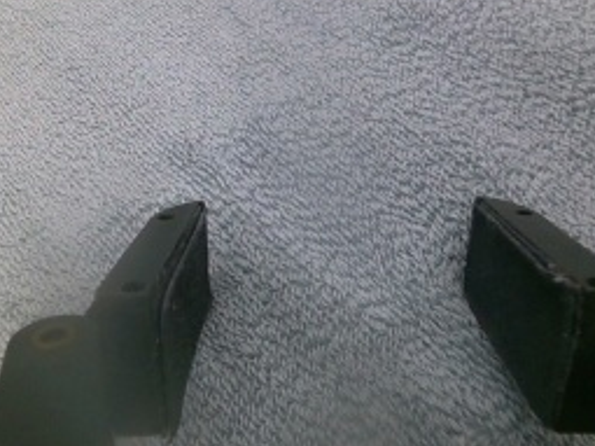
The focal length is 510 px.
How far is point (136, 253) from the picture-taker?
85 mm

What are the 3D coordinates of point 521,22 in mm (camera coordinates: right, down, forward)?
(66, -59, 147)

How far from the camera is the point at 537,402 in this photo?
78 mm

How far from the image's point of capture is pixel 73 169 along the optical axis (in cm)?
15.7

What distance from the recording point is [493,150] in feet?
0.441

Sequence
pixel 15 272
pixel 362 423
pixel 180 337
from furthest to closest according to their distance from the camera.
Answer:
pixel 15 272, pixel 362 423, pixel 180 337

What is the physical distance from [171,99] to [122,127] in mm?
18

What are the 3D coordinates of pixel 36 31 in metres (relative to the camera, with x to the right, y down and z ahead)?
(-0.096, -0.071, 0.183)

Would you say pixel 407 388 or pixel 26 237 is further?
pixel 26 237

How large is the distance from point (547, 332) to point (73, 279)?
112mm

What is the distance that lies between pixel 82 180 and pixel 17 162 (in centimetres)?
2.7

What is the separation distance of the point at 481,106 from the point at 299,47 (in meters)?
0.058

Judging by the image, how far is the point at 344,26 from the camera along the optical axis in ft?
0.517

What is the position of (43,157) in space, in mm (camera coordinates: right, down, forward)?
(-82, -21, 161)

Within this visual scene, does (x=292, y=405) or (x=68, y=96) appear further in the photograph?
(x=68, y=96)

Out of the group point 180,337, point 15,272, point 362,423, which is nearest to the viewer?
point 180,337

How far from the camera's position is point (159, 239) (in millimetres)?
89

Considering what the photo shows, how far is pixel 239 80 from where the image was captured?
0.158 meters

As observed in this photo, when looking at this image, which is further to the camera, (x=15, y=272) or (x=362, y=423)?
(x=15, y=272)

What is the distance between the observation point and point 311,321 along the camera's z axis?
0.127 metres

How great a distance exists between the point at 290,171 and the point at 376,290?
0.136 feet

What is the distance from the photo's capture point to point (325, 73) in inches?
6.02

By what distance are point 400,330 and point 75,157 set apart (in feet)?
0.364
